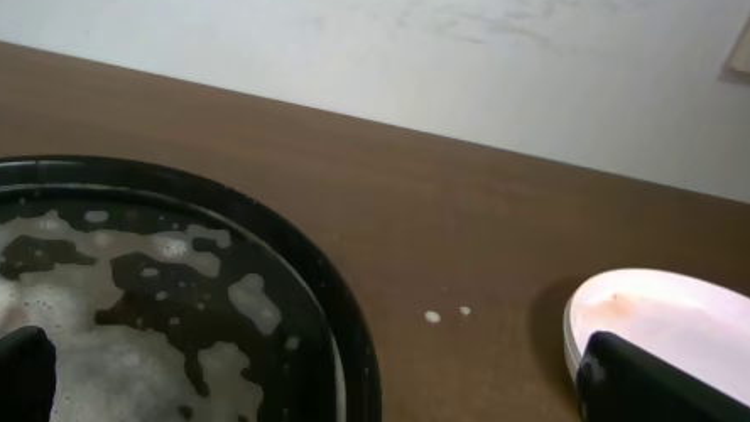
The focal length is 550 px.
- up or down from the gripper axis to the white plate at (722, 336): down
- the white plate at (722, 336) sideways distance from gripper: 28.4 cm to the right
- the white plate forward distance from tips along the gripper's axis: 22.4 cm
